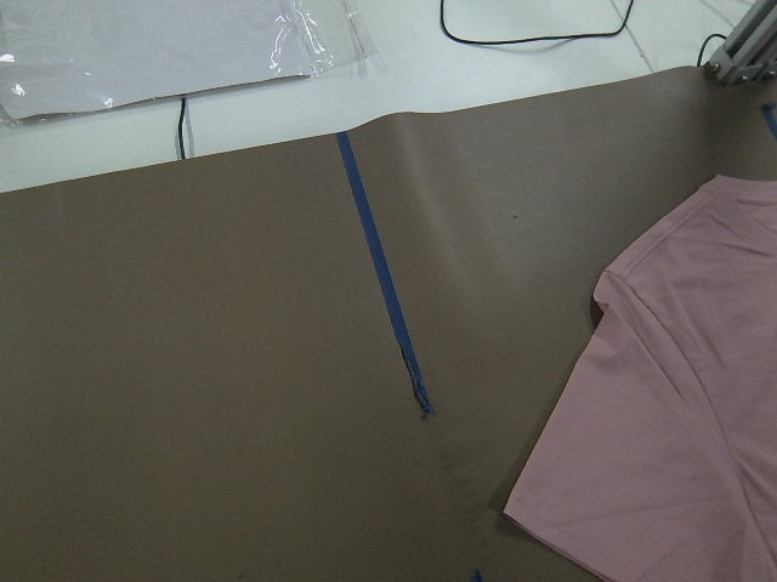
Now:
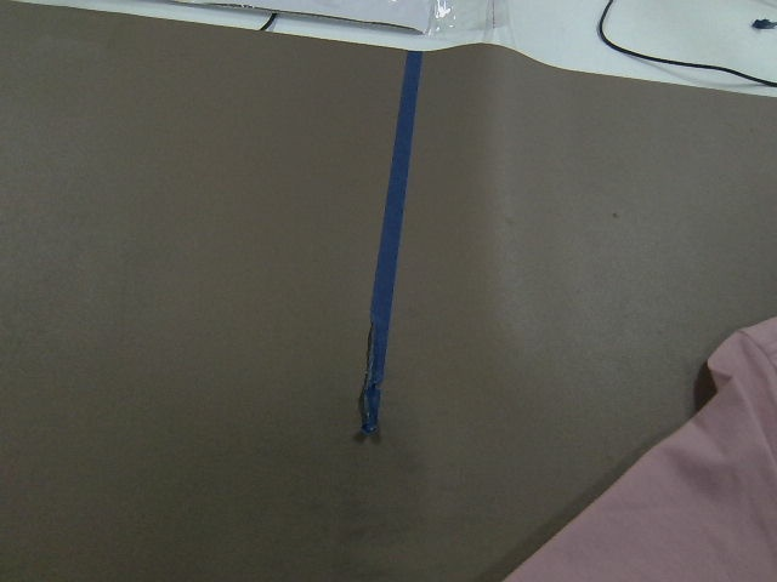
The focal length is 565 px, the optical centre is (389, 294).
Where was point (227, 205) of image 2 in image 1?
[274, 301]
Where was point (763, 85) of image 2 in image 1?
[572, 40]
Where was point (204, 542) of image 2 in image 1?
[368, 506]
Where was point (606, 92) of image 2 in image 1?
[479, 123]
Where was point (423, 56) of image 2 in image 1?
[348, 135]
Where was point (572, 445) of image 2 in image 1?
[537, 374]
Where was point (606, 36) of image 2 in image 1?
[450, 32]
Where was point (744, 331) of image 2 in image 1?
[608, 269]
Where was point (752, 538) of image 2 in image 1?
[641, 387]
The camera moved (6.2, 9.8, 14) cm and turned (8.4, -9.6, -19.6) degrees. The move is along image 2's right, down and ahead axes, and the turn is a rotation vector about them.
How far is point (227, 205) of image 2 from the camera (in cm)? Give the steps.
In image 1: (274, 301)
Lens distortion: small
With the camera's turn undone = (274, 301) rotated by (-8.4, 9.6, 19.6) degrees = (358, 359)
Shift in y = 359 - 205 = 154 px
Pixels from centre = 359 - 294 = 65 px
Depth = (focal length * move down - pixels from centre * move ahead) / shift = (565 * 9.8 - 65 * 14) / 154 = (5537 - 910) / 154 = 4627 / 154 = 30.0 cm
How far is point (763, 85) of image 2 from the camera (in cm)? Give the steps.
In image 1: (572, 40)
Lens distortion: small
With the camera's turn undone = (572, 40) rotated by (-8.4, 9.6, 19.6) degrees = (736, 210)
Shift in y = 210 - 85 = 125 px
Pixels from centre = 210 - 294 = -84 px
Depth = (focal length * move down - pixels from centre * move ahead) / shift = (565 * 9.8 - (-84) * 14) / 125 = (5537 - (-1176)) / 125 = 6713 / 125 = 53.7 cm
